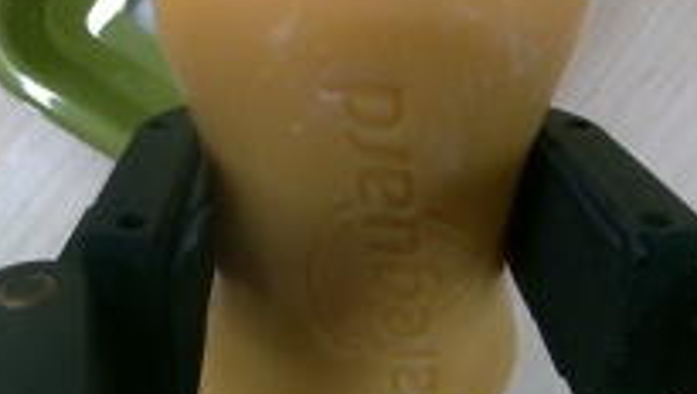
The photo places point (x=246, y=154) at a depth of 0.08 m.
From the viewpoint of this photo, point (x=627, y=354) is 0.08 m away.
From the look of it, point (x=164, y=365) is 0.07 m from the camera.
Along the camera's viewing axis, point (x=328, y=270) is 0.09 m out.
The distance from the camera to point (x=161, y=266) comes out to 0.07 m.
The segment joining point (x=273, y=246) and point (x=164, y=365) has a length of 0.02 m.
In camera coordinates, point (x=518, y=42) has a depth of 0.08 m.
